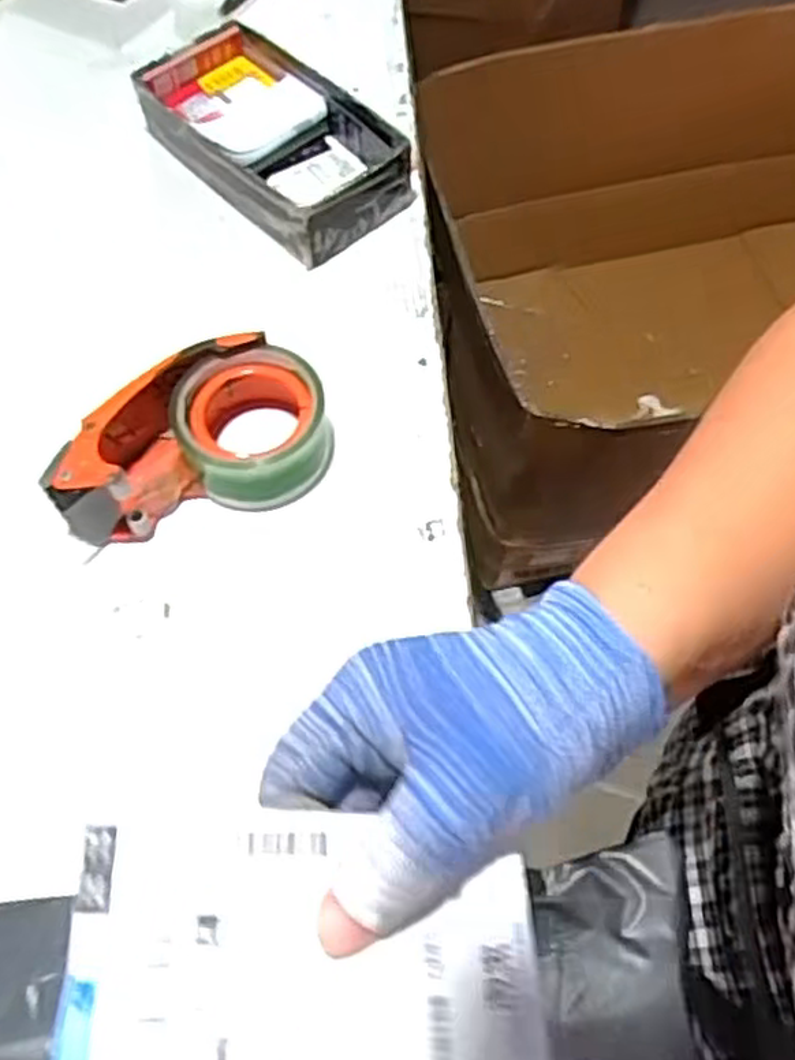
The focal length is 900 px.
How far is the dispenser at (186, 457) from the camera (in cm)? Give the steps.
Edges: (40, 479), (325, 407)
Real size ≈ 17.5 cm
Size in pixels = √((325 − 40)² + (479 − 407)²) = 294 px
Depth = focal length × real size / size in pixels = 900 × 17.5 / 294 = 53.6 cm
